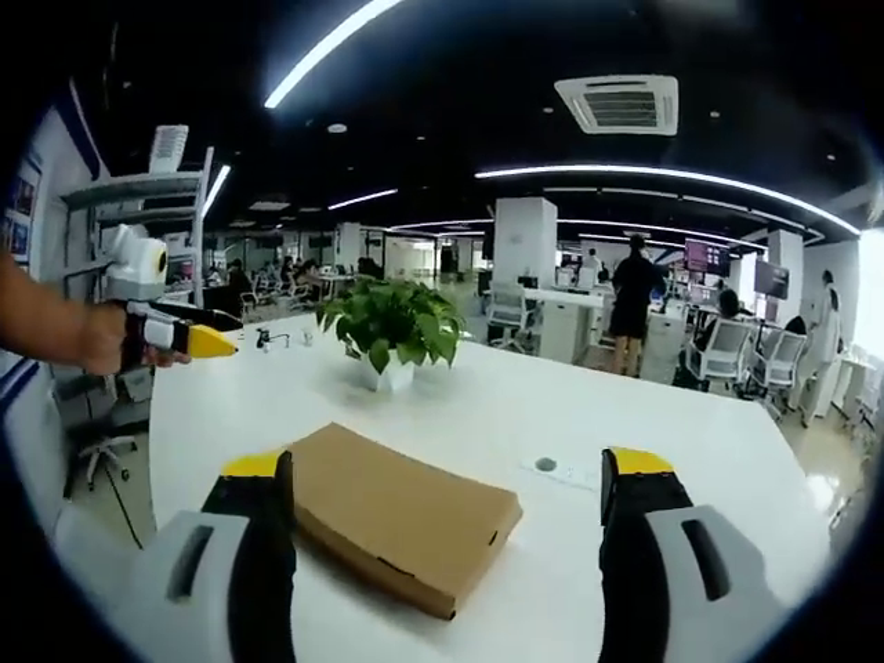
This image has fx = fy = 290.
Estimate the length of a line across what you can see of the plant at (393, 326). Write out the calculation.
True size ≈ 37.7 cm
Edge pixels: (317, 318), (462, 335)
Size in pixels = √((462 - 317)² + (335 - 318)²) = 146 px
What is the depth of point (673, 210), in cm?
416.0
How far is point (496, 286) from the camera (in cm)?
352.4
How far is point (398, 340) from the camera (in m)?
0.671
